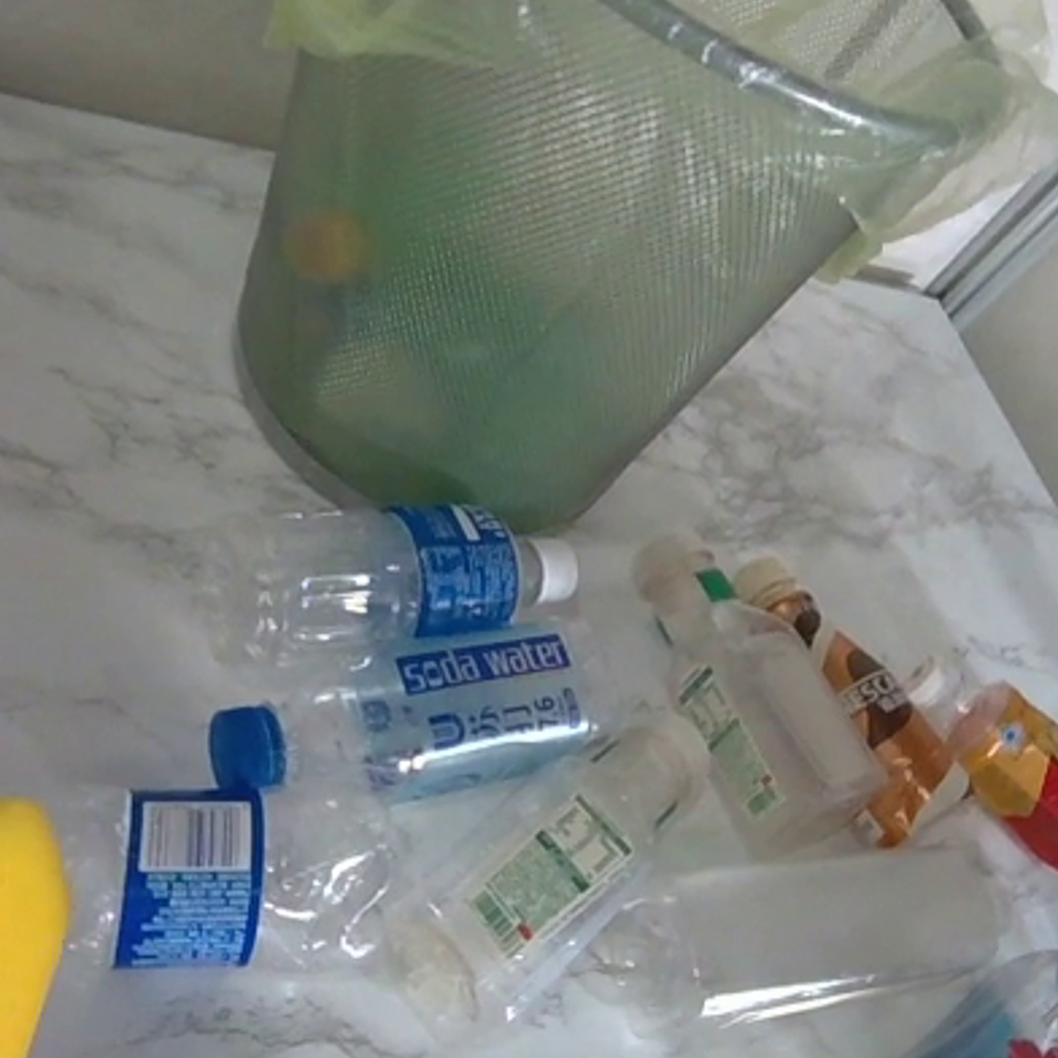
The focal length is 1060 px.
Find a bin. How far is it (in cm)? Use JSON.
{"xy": [527, 241], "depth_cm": 36.3}
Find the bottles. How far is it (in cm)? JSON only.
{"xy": [527, 875], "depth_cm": 37.4}
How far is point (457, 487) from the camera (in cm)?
47.9
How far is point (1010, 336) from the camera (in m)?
0.940
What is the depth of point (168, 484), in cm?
46.3
